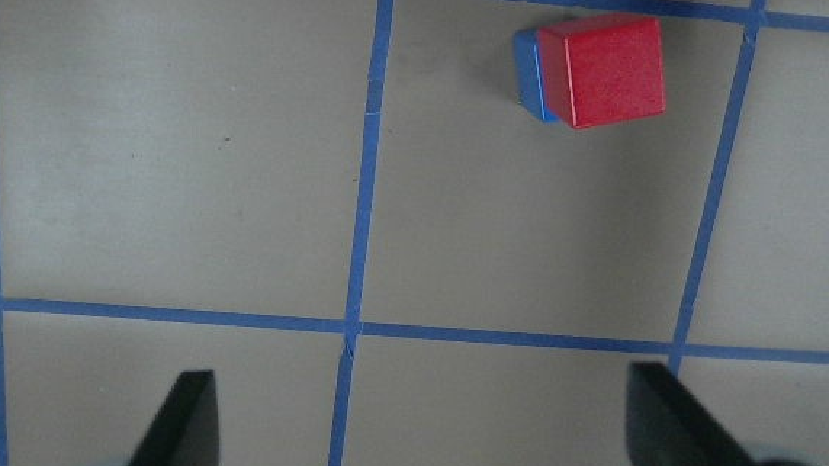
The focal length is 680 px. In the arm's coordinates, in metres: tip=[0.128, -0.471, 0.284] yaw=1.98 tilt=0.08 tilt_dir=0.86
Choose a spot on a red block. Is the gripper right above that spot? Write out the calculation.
Red block: at (601, 61)
Where the gripper would land: (371, 147)
Error right in the picture ≈ 0.114 m
Error up in the picture ≈ 0.061 m
Picture right, in the arm's axes = (cos(yaw), sin(yaw)) = (cos(1.98), sin(1.98)) = (-0.398, 0.917)
Picture up, in the arm's axes = (-sin(yaw), cos(yaw)) = (-0.917, -0.398)
Move = error right × picture right + error up × picture up = 0.114 × (-0.398, 0.917) + 0.061 × (-0.917, -0.398) = (-0.101, 0.080) m
New position = tip + move = (0.128, -0.471) + (-0.101, 0.080) = (0.027, -0.391) m
Length of the move = √((-0.101)² + 0.080²) = 0.129 m
Lined up (within 0.02 m)? 0.129 ≥ 0.02, so no
